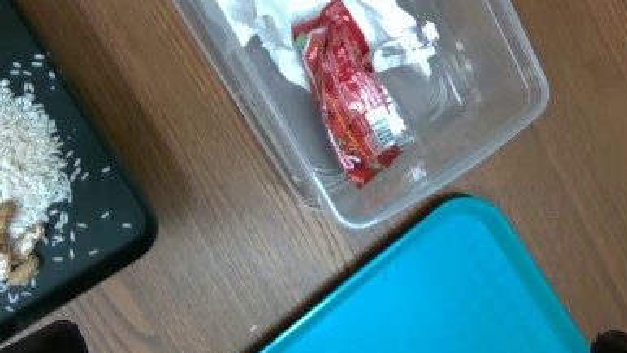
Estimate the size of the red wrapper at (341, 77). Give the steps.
Physical size ~ 12.4 cm
Opposite edges: (314, 18), (383, 168)
Size in pixels = sqrt((383 - 314)**2 + (168 - 18)**2) = 165 px
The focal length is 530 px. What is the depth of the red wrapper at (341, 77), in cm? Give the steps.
Depth = focal length * physical size / size in pixels = 530 * 12.4 / 165 = 39.8 cm
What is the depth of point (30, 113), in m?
0.37
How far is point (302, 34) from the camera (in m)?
0.39
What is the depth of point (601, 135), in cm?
51.9
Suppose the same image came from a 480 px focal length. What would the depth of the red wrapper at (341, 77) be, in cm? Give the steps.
Depth = focal length * physical size / size in pixels = 480 * 12.4 / 165 = 36.1 cm
